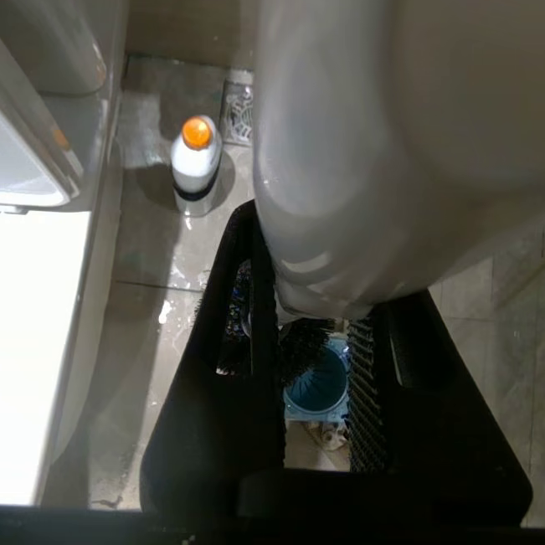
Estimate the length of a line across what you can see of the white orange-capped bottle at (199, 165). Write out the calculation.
Actual size: about 5.6 cm
Edges: (171, 165), (219, 165)
Apparent size = 219 - 171 = 48 px
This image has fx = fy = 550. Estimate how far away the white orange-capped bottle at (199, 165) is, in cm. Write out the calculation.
Depth = focal length * actual size / apparent size = 550 * 5.6 / 48 = 64.2 cm
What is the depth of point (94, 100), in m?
0.408
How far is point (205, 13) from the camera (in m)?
0.732
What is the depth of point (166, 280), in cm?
83.6
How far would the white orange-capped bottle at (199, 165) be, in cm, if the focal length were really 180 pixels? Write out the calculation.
Depth = focal length * actual size / apparent size = 180 * 5.6 / 48 = 21.0 cm
